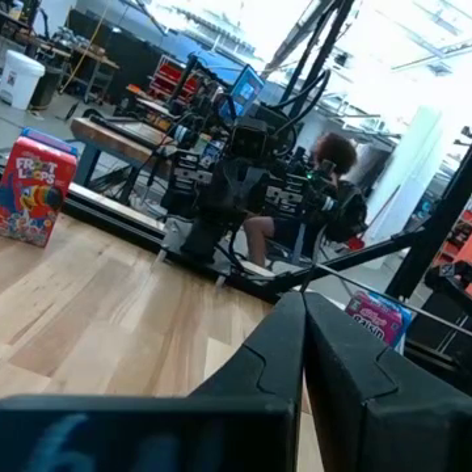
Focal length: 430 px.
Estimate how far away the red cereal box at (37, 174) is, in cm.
56.0
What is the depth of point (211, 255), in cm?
73.4
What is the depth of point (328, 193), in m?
0.59
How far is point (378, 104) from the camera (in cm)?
519.1
